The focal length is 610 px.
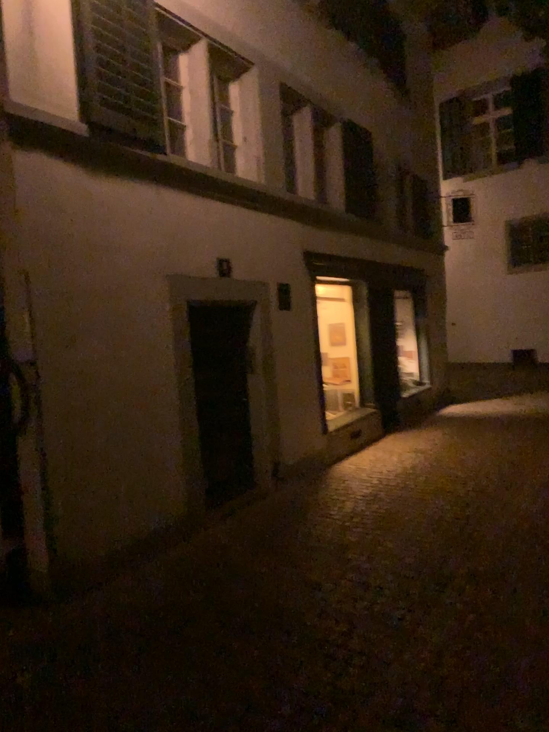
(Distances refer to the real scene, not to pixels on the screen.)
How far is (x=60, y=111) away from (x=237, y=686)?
3.44 metres

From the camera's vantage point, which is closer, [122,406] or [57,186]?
[57,186]

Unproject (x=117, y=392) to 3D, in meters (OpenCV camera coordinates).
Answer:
(-1.08, 0.23, 4.19)

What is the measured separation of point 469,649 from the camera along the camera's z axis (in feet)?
9.77

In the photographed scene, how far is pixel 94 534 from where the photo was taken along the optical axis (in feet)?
12.9

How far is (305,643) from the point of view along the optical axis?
3.11 meters

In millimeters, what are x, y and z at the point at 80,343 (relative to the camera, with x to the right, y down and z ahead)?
(-1240, -95, 3898)

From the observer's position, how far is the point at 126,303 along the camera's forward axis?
4.30m

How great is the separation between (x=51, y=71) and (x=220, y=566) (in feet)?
11.1

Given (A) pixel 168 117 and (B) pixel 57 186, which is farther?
(A) pixel 168 117

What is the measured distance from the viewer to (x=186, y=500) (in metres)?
4.88

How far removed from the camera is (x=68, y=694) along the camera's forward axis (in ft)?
9.00

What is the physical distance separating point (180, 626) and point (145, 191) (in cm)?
299

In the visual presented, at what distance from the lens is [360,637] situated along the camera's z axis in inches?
124

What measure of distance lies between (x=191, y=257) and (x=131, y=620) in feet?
9.17

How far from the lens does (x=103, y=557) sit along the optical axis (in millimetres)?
3996

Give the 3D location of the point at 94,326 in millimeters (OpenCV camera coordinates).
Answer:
(-1183, -212, 4016)

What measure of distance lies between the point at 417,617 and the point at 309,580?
30.7 inches

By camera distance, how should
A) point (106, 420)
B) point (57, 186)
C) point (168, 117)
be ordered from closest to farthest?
point (57, 186)
point (106, 420)
point (168, 117)

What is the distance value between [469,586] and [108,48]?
4147 millimetres

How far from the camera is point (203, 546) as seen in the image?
4555 mm

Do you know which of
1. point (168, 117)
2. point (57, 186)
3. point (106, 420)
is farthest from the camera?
point (168, 117)
